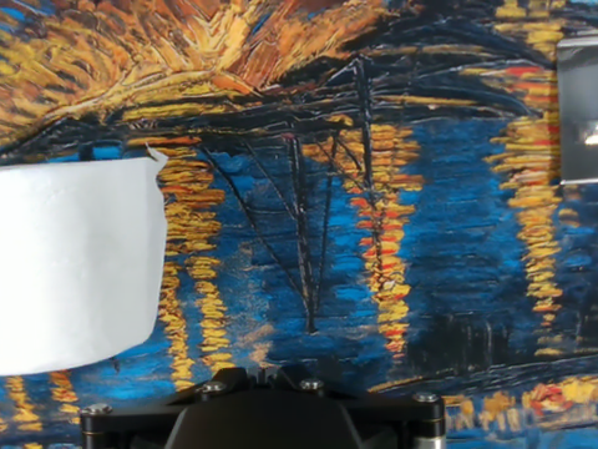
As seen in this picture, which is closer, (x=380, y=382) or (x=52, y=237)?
(x=52, y=237)

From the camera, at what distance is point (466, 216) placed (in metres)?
0.407

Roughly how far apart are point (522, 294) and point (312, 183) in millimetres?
175

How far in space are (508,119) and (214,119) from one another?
201mm

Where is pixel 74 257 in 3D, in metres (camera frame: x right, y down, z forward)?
(-0.119, 0.017, 0.293)

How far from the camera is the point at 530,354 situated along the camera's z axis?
42.8 cm

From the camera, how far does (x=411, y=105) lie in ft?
1.283

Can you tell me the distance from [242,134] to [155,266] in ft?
0.360

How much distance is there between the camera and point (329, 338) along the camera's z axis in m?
0.413

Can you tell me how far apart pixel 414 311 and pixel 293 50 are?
0.664 ft

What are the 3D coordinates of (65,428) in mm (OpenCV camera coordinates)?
(-173, 151, 409)

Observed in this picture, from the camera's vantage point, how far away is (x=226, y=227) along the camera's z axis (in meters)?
0.393

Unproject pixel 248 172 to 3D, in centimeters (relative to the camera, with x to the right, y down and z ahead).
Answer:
(-3.5, -3.6, 38.8)

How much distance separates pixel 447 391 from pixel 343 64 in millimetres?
250

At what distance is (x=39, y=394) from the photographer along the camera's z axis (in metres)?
0.403

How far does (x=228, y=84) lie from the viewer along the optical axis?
0.380 metres

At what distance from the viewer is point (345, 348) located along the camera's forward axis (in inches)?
16.31

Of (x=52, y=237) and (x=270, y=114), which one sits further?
(x=270, y=114)

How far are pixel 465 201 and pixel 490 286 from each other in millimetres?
66

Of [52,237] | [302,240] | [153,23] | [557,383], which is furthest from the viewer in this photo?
[557,383]

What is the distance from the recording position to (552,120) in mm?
401

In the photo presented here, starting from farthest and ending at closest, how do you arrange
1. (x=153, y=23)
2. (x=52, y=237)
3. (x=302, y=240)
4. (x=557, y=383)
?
1. (x=557, y=383)
2. (x=302, y=240)
3. (x=153, y=23)
4. (x=52, y=237)

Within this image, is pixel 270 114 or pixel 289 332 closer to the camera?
pixel 270 114
